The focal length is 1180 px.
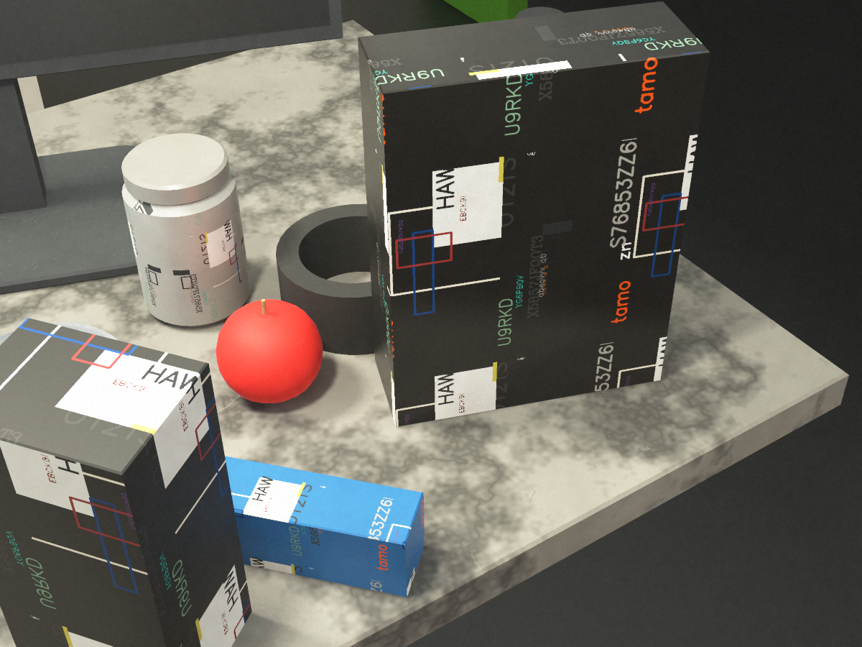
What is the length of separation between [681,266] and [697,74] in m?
0.252

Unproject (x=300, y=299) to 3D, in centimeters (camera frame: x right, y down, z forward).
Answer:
(-8.4, -1.6, 76.2)

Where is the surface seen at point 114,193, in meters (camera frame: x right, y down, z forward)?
(-0.244, -0.100, 0.910)

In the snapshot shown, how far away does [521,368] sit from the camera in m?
0.717

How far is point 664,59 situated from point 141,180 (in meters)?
0.328

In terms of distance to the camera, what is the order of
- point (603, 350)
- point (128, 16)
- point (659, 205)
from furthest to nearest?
point (128, 16)
point (603, 350)
point (659, 205)

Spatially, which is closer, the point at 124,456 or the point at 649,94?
the point at 124,456

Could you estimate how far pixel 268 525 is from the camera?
0.616 meters

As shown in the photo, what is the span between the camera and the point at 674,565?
1715 millimetres

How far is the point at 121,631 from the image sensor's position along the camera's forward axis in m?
0.535

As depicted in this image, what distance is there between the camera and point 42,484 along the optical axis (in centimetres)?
48.3

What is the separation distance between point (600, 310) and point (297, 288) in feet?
0.641

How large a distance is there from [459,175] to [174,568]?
0.245 metres

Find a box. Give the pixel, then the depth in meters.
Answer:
[526, 203], 0.640 meters

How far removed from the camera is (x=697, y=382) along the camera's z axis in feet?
2.467

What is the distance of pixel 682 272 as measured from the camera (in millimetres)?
841

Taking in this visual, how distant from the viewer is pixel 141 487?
0.475m
